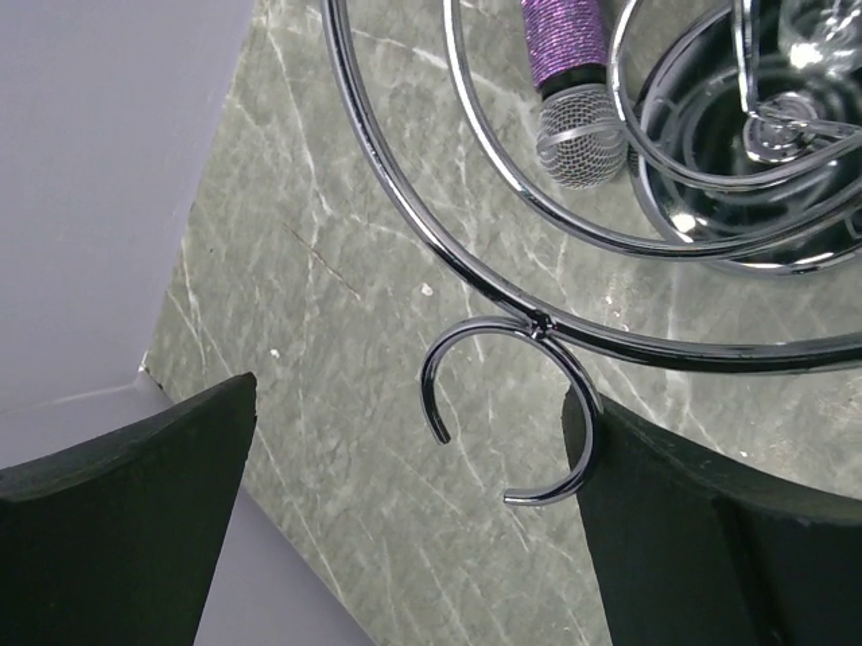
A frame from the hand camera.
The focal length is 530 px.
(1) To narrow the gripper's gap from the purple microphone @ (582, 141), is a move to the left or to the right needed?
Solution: Right.
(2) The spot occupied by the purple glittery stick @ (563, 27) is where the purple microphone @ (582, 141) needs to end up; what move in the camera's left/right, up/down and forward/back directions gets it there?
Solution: Left 0.9 centimeters / up 6.2 centimeters / forward 0.1 centimeters.
